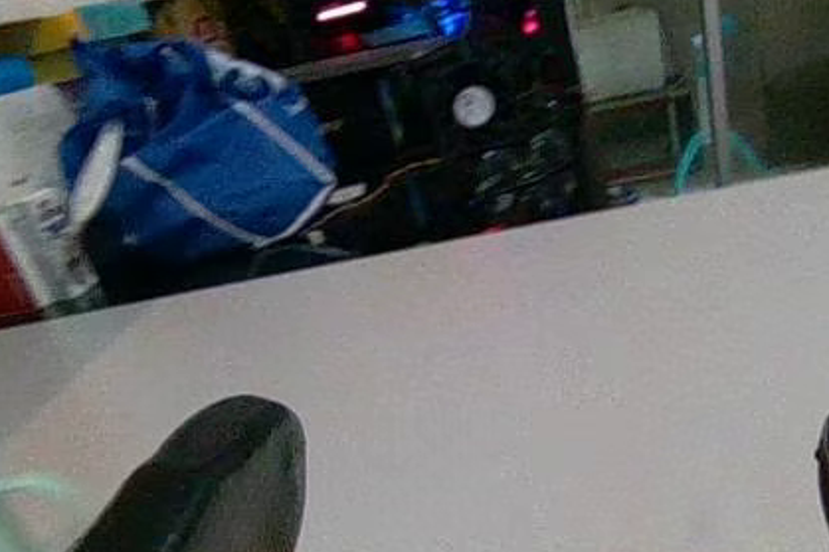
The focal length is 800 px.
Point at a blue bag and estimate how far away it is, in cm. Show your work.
Position in the image: (226, 161)
Opposite edges: (62, 157), (325, 146)
Apparent size = sqrt((325 - 62)**2 + (157 - 146)**2) = 263 px
Real size ~ 25.9 cm
Distance from the camera = focal length * real size / apparent size = 800 * 25.9 / 263 = 78.8 cm
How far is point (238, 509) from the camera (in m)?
0.078
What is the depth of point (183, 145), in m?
0.793
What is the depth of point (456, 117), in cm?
93.0
